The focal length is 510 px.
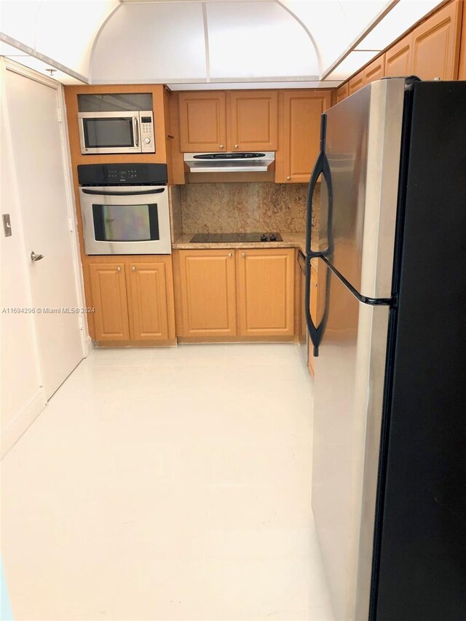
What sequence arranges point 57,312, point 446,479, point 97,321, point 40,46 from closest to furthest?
point 446,479, point 40,46, point 57,312, point 97,321

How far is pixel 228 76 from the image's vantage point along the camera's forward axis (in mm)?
3836

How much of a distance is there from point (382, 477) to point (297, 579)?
0.81 meters

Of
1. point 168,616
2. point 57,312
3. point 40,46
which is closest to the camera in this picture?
point 168,616

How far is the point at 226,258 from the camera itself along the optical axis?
4.23m

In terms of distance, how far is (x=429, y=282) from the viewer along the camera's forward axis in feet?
4.06

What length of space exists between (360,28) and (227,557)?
2535 mm

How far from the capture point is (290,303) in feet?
14.2

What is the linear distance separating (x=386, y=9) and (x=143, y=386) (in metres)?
2.72

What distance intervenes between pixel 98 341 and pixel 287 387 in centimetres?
178

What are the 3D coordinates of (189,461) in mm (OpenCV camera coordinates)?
(-232, 811, 2715)

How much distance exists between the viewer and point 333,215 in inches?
64.6

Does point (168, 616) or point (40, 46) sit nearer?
point (168, 616)

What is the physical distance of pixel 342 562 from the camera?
61.4 inches

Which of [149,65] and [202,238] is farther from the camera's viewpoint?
[202,238]

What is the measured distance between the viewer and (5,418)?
2.85 meters

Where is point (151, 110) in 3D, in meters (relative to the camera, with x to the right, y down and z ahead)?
(-0.63, -1.54, 3.90)

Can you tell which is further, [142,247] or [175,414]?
[142,247]

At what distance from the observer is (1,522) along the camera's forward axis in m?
2.28

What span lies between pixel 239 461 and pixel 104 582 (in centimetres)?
96

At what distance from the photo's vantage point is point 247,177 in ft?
15.1

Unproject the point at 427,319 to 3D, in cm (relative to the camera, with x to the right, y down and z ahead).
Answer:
(48, 2, 126)

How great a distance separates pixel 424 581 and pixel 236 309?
10.1 ft
